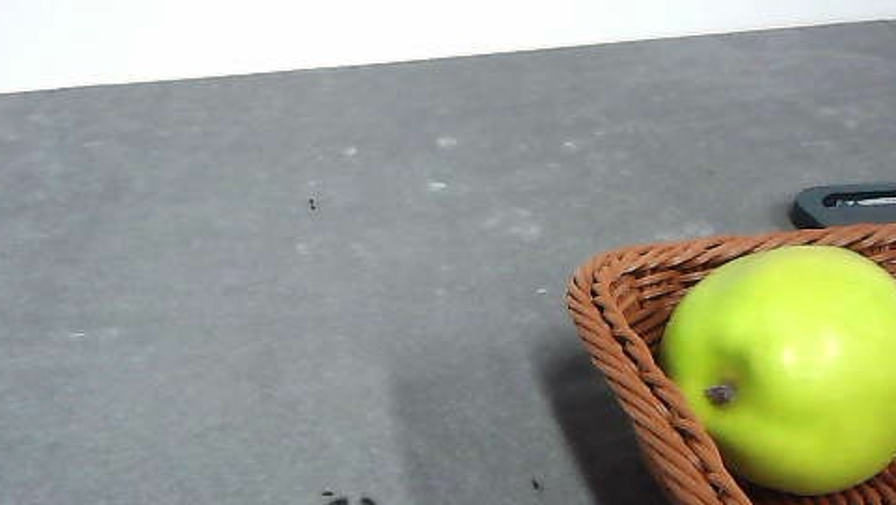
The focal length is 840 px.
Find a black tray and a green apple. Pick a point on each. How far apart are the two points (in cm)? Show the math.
Black tray: at (863, 205), depth ≈ 44.7 cm
Green apple: at (801, 366), depth ≈ 22.7 cm
Offset across the image ≈ 17.0 cm
Depth offset = 44.7 − 22.7 = 22.0 cm
Distance = √(offset across the image² + depth offset²) = √(17.0² + 22.0²) = 27.8 cm
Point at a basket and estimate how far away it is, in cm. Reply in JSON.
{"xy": [673, 450], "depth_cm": 21.3}
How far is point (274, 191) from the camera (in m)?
0.519
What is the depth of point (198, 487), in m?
0.306
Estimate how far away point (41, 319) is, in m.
0.409
